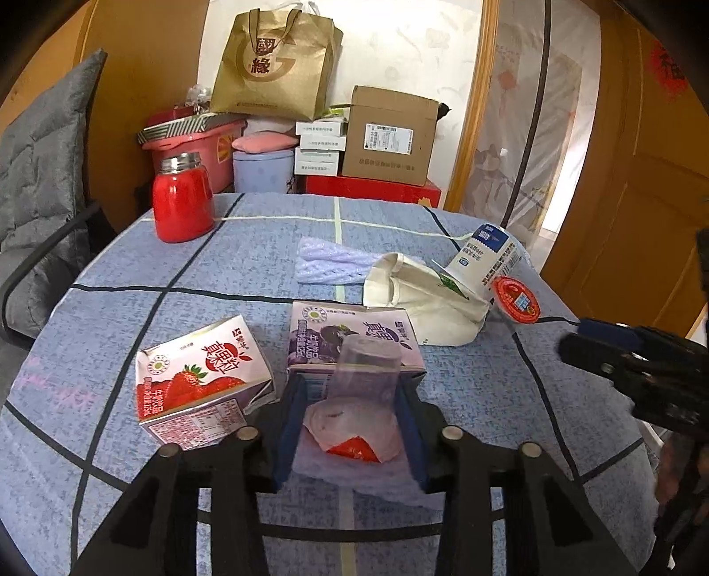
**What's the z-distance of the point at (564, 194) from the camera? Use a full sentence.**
Looking through the camera, the point at (564, 194) is about 104.9 cm away.

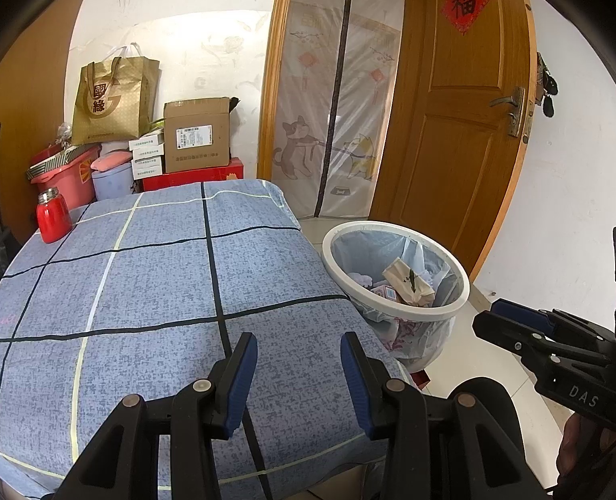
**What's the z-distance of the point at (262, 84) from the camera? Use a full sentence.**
Looking through the camera, the point at (262, 84) is about 86.4 cm away.

